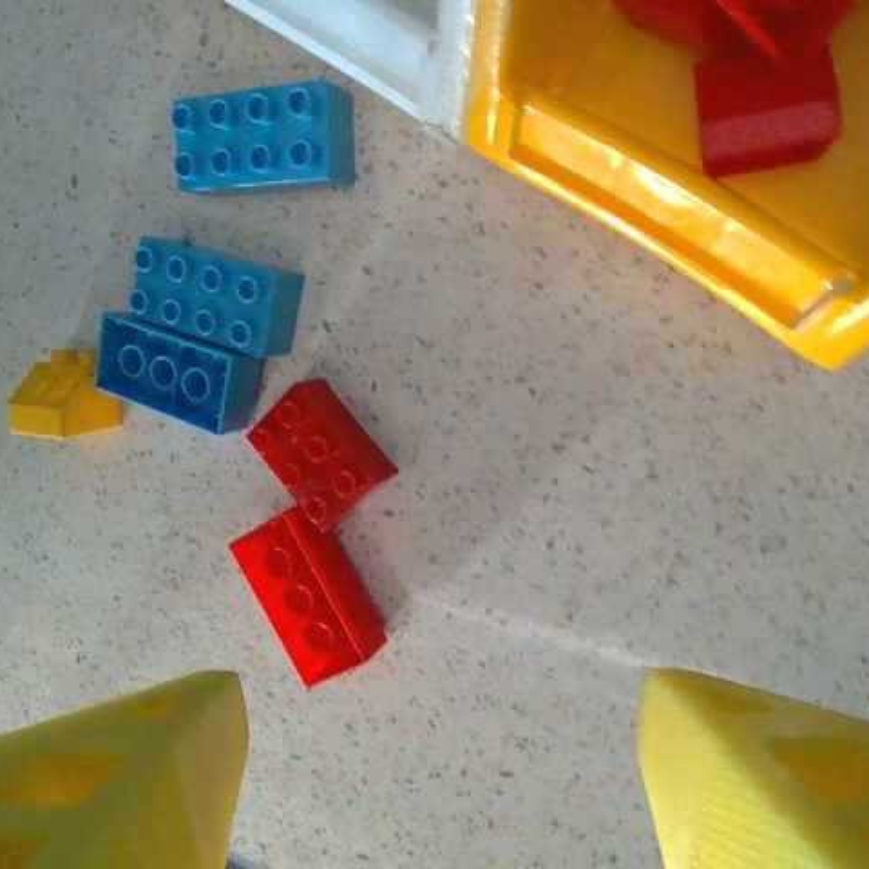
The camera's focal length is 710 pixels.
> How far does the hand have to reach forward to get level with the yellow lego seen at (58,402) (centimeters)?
19.5 cm
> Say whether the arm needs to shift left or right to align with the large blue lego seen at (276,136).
left
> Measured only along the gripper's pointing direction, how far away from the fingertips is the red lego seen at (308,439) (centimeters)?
15.8 cm
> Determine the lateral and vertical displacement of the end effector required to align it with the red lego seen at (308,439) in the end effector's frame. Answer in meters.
left by 0.045 m, down by 0.038 m
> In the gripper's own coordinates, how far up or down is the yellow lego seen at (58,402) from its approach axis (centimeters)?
down by 4.0 cm
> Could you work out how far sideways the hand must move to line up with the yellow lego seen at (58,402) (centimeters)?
left by 15.3 cm
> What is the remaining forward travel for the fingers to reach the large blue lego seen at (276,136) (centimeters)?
19.2 cm
